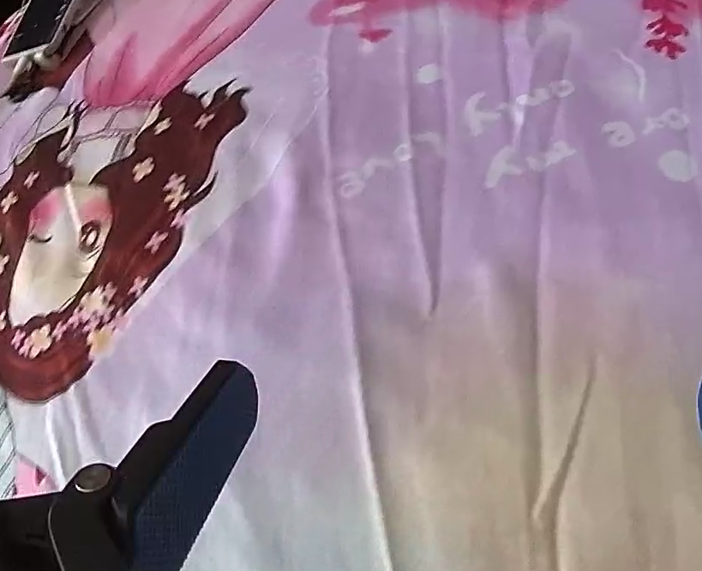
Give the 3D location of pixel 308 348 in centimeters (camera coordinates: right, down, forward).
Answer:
(-1.7, 2.4, 20.1)

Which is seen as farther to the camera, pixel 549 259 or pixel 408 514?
pixel 549 259

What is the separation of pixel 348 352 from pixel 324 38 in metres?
0.189

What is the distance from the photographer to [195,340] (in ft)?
0.703

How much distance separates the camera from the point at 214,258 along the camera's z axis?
0.229 metres

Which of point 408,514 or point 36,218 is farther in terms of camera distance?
point 36,218

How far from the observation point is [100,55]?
0.338 metres

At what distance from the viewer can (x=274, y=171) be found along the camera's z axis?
24.4 cm

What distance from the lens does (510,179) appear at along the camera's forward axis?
0.702 ft

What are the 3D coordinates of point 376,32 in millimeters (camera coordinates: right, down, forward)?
(10, -143, 276)

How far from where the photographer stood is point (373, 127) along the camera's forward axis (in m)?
0.243

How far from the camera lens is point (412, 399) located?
0.183m

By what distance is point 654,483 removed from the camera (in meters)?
0.148

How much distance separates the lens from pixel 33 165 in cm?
29.2

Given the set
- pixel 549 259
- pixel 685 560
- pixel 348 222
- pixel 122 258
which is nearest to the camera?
pixel 685 560

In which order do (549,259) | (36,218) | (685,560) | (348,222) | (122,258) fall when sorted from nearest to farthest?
1. (685,560)
2. (549,259)
3. (348,222)
4. (122,258)
5. (36,218)

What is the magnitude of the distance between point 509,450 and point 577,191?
0.365 feet

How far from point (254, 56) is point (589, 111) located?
19.3cm

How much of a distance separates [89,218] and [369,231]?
159mm

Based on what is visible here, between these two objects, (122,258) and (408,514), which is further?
(122,258)

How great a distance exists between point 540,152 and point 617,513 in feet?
0.505

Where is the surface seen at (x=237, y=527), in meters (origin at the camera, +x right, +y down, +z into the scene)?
(-0.046, 0.089, 0.178)

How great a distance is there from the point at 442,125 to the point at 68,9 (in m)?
0.332
